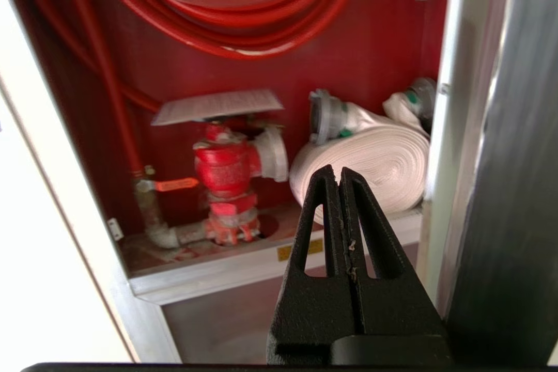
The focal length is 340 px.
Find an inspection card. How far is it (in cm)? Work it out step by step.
Location: (217, 104)
Endpoints: (154, 115), (277, 97)
Apparent size = sqrt((277 - 154)**2 + (115 - 97)**2) = 124 px
Actual size ~ 19.8 cm
Depth = focal length * actual size / apparent size = 340 * 19.8 / 124 = 54.3 cm
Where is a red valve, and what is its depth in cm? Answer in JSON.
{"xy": [225, 171], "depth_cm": 58.8}
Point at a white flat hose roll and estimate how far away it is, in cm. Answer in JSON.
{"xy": [374, 165], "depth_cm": 66.6}
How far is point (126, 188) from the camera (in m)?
0.64
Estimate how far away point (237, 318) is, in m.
0.70
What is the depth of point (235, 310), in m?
0.68
